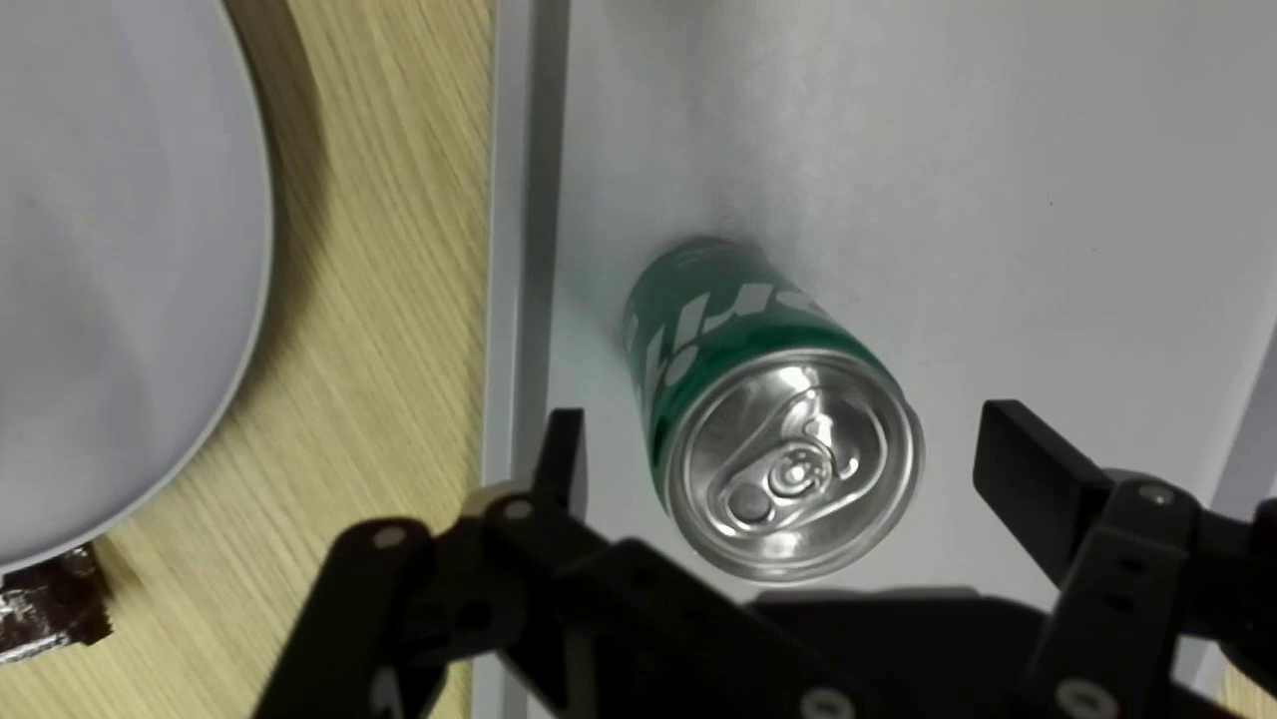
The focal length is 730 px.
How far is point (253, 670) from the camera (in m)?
0.274
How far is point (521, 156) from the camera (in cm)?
22.3
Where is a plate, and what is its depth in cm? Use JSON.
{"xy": [111, 249], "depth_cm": 22.1}
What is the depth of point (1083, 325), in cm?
26.3
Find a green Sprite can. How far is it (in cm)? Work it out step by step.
Location: (754, 400)
Opposite edges: (666, 511), (836, 323)
Size in the image = √((836 − 666)² + (511 − 323)²) = 253 px
Real size ≈ 5.3 cm
Depth = focal length × real size ÷ size in the image = 730 × 5.3 ÷ 253 = 15.3 cm
